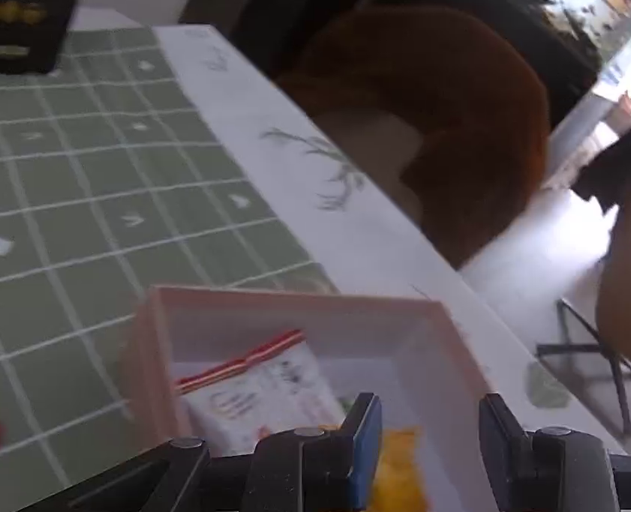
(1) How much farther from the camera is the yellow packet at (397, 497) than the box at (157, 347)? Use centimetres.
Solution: about 4cm
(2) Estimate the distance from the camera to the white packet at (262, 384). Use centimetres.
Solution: about 31cm
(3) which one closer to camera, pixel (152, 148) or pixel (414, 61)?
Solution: pixel (152, 148)
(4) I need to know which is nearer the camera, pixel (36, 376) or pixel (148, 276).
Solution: pixel (36, 376)
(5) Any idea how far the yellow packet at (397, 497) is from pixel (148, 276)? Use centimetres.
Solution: about 20cm
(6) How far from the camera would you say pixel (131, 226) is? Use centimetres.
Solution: about 37cm
